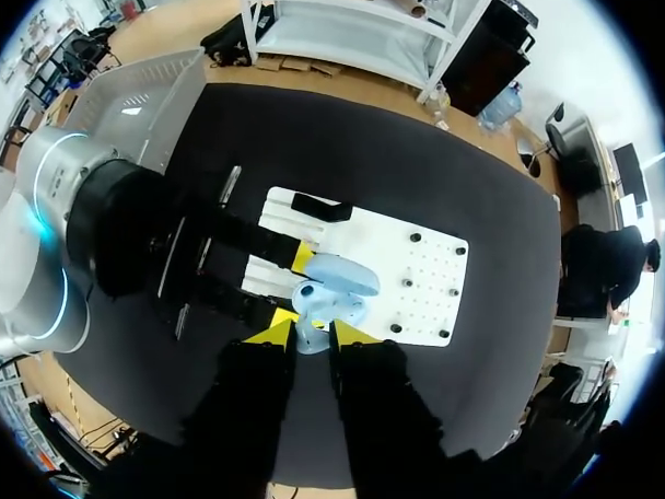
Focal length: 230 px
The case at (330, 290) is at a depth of fourteen centimetres.
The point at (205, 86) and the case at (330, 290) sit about forty-one centimetres from each other.
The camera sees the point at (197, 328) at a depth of twenty-five centimetres.
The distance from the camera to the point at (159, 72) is twenty-four centimetres.
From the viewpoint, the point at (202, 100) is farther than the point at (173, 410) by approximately six centimetres.
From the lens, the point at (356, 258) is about twenty-eight centimetres away.
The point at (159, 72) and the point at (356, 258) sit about forty-nine centimetres from each other.
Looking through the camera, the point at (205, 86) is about twenty-nine centimetres away.
